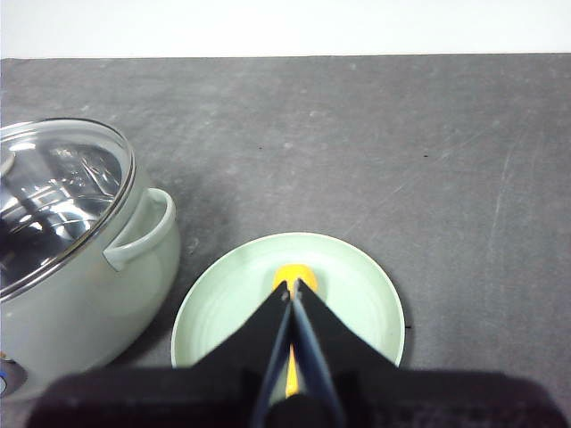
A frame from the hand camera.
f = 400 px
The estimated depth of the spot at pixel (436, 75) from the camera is 64.8 centimetres.
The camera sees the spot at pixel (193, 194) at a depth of 52.2 centimetres.
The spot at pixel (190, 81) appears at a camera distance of 75.2 centimetres.
